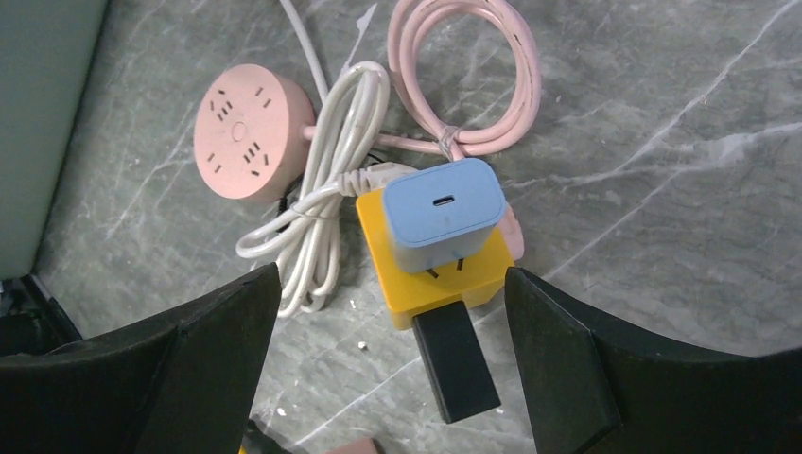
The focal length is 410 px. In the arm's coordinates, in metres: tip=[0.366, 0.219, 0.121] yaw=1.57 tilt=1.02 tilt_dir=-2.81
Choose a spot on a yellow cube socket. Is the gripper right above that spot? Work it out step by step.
Yellow cube socket: pixel (466, 281)
Spot straight below the gripper: (425, 273)
Error right in the picture ≈ 0.014 m
Error up in the picture ≈ -0.004 m
Picture right, in the arm's axes = (cos(yaw), sin(yaw)) = (cos(1.57), sin(1.57)) = (0.001, 1.000)
Picture up, in the arm's axes = (-sin(yaw), cos(yaw)) = (-1.000, 0.001)
Move = error right * picture right + error up * picture up = 0.014 * (0.001, 1.000) + (-0.004) * (-1.000, 0.001) = (0.004, 0.014) m
New position = tip + move = (0.366, 0.219) + (0.004, 0.014) = (0.370, 0.233) m
Distance to move = sqrt(0.004^2 + 0.014^2) = 0.015 m
Lined up (within 0.02 m)? 0.015 < 0.02, so yes
